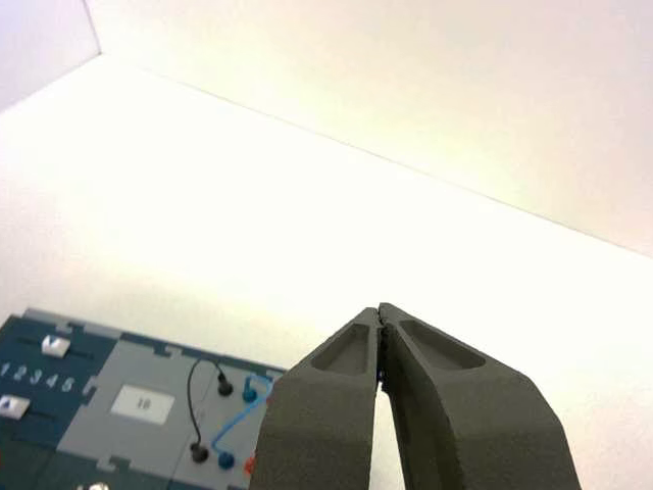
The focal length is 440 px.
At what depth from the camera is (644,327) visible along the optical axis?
573 mm

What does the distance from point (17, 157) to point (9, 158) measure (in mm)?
12

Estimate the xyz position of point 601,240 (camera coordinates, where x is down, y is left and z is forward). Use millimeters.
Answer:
(-7, -441, 666)

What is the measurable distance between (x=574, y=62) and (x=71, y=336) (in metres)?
0.641

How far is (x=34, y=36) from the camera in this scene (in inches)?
29.78

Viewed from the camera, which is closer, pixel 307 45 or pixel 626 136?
pixel 626 136

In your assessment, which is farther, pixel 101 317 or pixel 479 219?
pixel 479 219

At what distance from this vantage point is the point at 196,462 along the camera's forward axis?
0.371 meters

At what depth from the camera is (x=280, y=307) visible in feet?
1.846

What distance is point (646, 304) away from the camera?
0.595 meters

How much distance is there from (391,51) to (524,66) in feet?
0.603

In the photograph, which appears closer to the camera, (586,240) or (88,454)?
(88,454)

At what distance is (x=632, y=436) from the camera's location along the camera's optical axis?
484mm

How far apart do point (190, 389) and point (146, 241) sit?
27.7cm

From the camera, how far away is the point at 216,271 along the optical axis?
590mm

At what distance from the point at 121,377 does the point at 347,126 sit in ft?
1.677

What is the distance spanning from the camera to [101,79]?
833mm

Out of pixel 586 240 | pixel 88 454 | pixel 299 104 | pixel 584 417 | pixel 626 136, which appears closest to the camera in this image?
pixel 88 454

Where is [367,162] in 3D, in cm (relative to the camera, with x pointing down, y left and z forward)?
(-14.0, -7.2, 73.8)

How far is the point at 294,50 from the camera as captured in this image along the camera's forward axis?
681 mm

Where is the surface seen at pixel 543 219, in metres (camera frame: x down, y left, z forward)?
(-0.041, -0.354, 0.685)

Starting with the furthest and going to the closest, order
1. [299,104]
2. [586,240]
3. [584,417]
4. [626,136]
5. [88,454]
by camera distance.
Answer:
[299,104], [586,240], [626,136], [584,417], [88,454]

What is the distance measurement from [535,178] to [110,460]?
2.085ft
